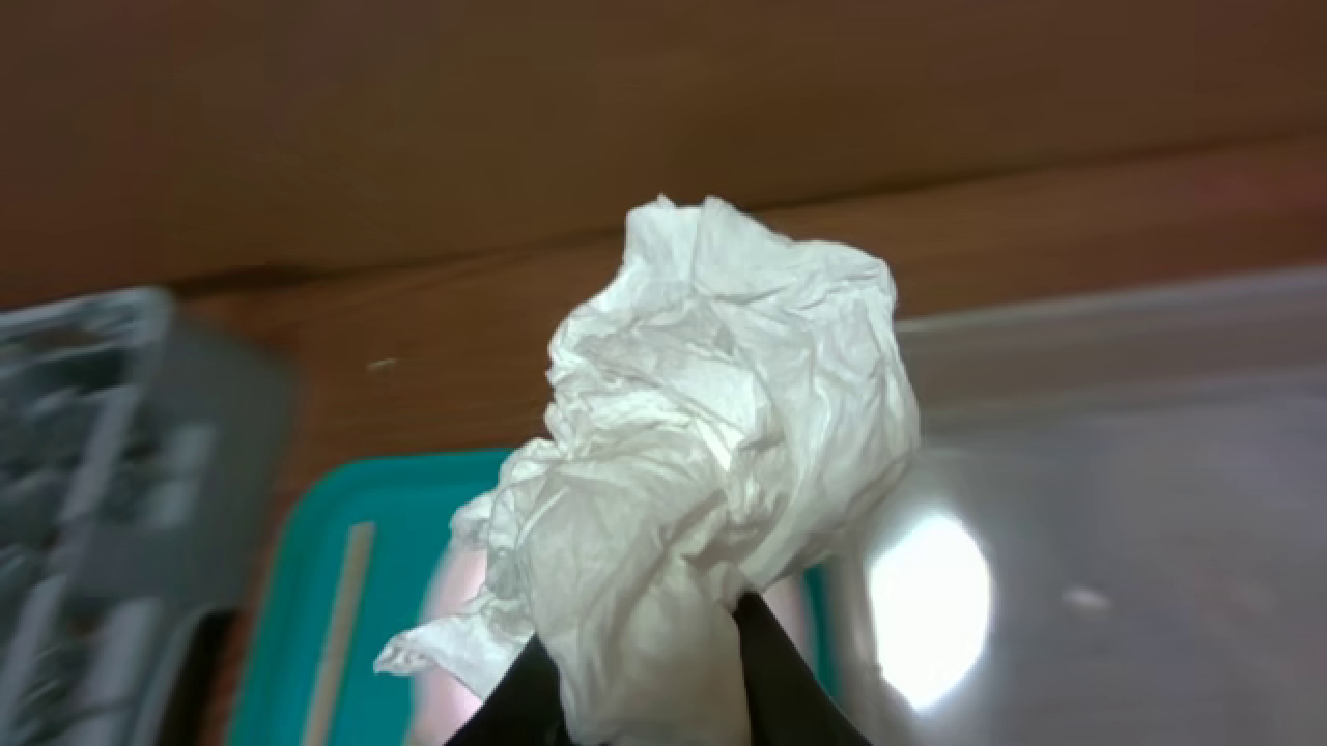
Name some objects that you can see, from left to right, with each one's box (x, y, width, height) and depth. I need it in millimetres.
gray plastic crate: [0, 290, 292, 456], 356 mm
teal tray: [228, 450, 610, 296], 392 mm
beige stick: [301, 522, 74, 224], 357 mm

